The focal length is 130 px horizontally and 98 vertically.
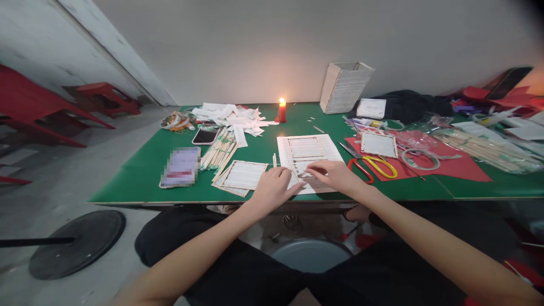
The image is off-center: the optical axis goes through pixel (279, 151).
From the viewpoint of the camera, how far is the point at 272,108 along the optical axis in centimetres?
62.3

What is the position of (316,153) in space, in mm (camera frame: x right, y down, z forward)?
(116, 7, 420)

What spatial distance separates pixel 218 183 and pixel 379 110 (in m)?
0.661

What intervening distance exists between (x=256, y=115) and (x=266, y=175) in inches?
15.44

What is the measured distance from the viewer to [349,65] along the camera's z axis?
1.679 feet

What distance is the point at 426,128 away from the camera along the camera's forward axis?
512 mm

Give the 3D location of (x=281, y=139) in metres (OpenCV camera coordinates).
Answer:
(0.008, -0.060, 0.470)

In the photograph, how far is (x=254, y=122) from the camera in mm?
541

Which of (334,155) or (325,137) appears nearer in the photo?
(334,155)

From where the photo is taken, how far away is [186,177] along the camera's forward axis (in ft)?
1.142

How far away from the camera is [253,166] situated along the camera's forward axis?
0.382 metres

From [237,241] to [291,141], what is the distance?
1.469 ft

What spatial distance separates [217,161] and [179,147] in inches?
6.10

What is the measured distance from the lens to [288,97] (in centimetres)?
60.0

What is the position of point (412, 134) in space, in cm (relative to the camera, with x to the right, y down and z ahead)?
(41.8, -7.5, 42.4)

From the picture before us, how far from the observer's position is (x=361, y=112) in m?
0.547

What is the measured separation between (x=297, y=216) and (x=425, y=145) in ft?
2.843

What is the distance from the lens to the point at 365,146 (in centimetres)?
43.5

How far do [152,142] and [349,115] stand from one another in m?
0.766
